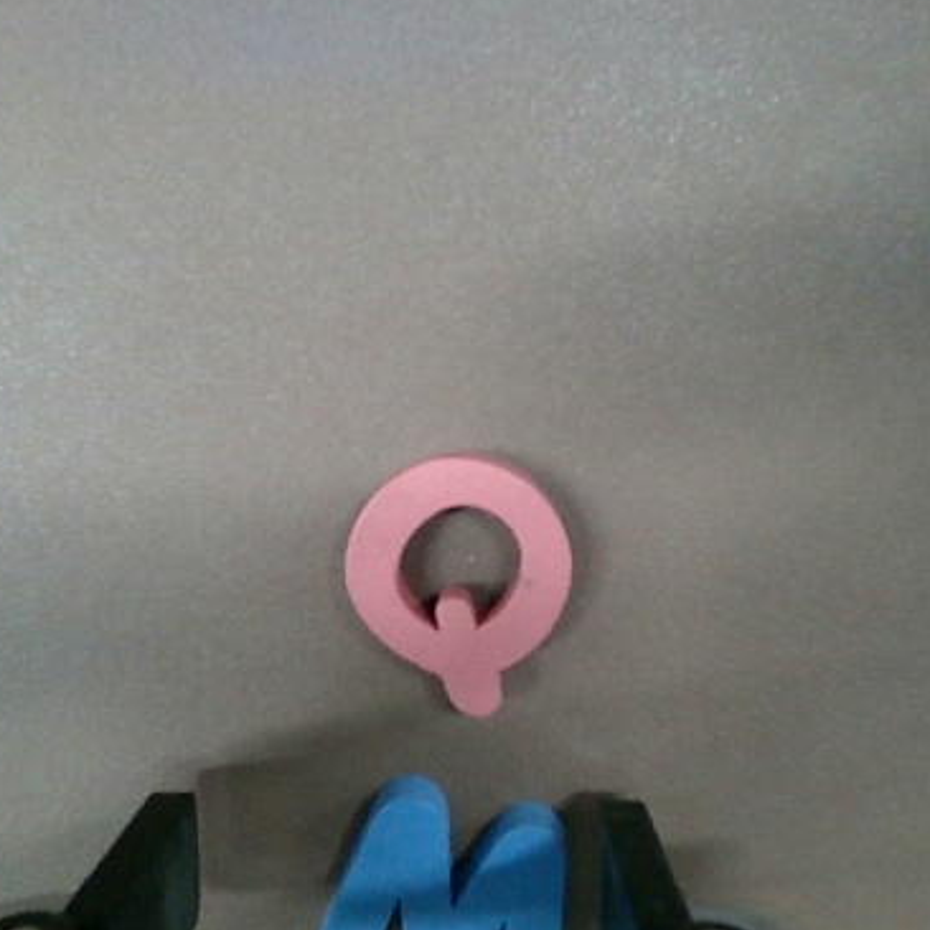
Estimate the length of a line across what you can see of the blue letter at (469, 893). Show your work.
Physical span ≈ 3.4 cm
Edge pixels: (346, 867), (563, 914)
Span in pixels = √((563 − 346)² + (914 − 867)²) = 222 px
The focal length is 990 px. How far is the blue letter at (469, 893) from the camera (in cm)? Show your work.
Distance = focal length × physical span / span in pixels = 990 × 3.4 / 222 = 15.2 cm
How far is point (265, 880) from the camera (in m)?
0.158
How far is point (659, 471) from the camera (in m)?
0.147
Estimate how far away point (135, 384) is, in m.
0.146
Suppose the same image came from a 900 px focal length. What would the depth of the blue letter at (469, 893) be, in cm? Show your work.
Distance = focal length × physical span / span in pixels = 900 × 3.4 / 222 = 13.8 cm
